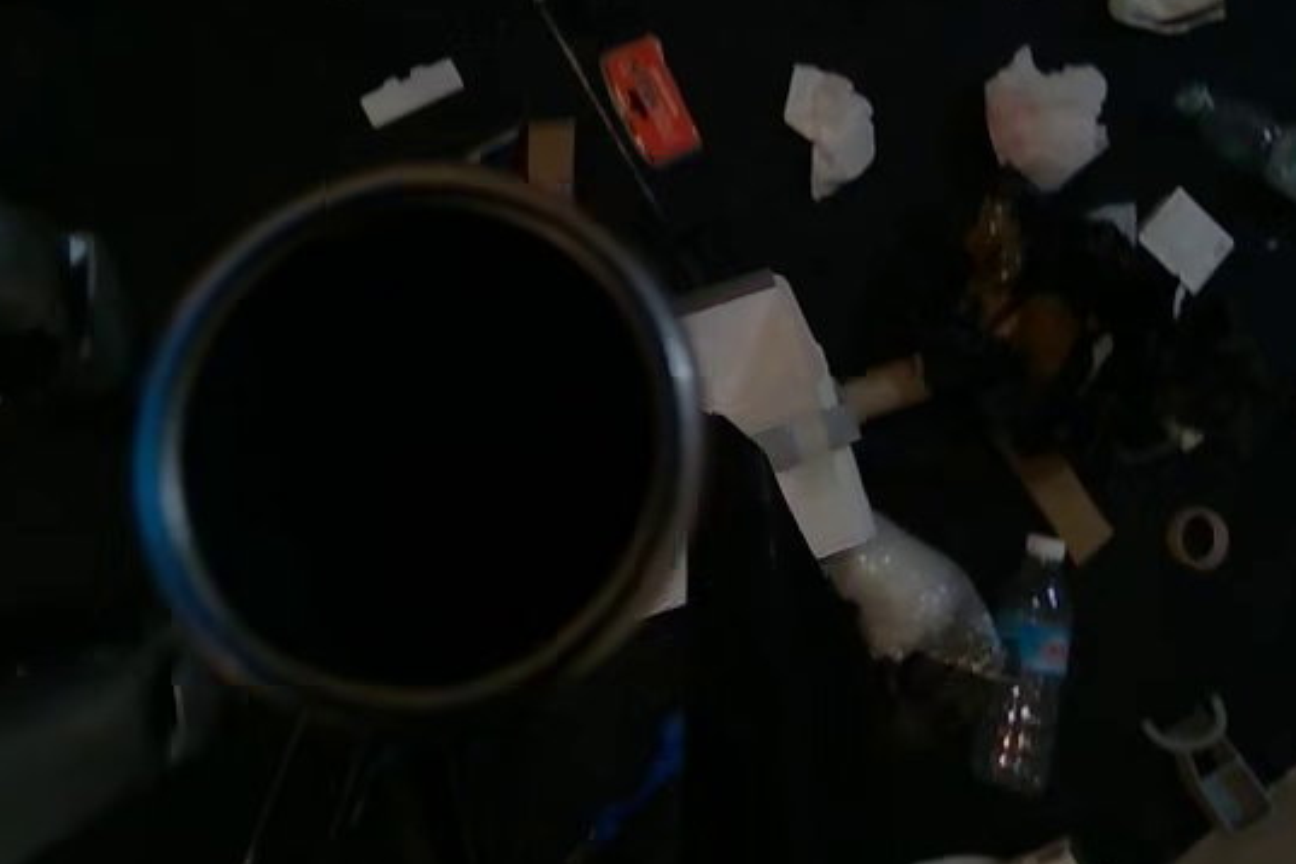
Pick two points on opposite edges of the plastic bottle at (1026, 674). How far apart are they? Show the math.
Physical span ≈ 15.2 cm
Endpoints: (1008, 784), (1049, 539)
Span in pixels = sqrt((1049 - 1008)^2 + (784 - 539)^2) = 248 px
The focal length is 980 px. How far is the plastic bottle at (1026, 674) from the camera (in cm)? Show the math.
Distance = focal length * physical span / span in pixels = 980 * 15.2 / 248 = 60.1 cm
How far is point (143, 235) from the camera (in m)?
0.612
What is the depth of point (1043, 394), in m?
0.595
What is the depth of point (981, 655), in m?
0.588
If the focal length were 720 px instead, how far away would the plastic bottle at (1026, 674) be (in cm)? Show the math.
Distance = focal length * physical span / span in pixels = 720 * 15.2 / 248 = 44.1 cm
